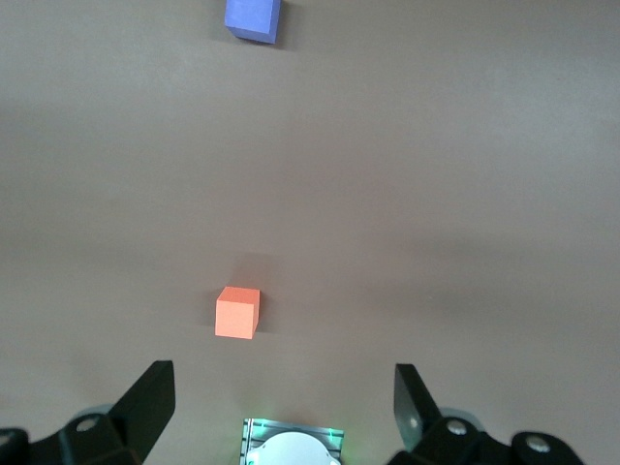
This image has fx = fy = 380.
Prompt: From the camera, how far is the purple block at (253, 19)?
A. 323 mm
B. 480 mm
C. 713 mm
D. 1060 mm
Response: B. 480 mm

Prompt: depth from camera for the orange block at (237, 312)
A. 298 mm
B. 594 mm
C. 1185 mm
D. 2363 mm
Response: B. 594 mm

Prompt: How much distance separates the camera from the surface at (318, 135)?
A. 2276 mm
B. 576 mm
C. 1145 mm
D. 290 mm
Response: B. 576 mm

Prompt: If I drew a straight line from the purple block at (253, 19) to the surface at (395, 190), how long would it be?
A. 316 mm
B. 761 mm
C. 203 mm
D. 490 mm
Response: A. 316 mm

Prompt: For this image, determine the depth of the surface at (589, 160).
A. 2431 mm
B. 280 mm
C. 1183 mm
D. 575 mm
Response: D. 575 mm

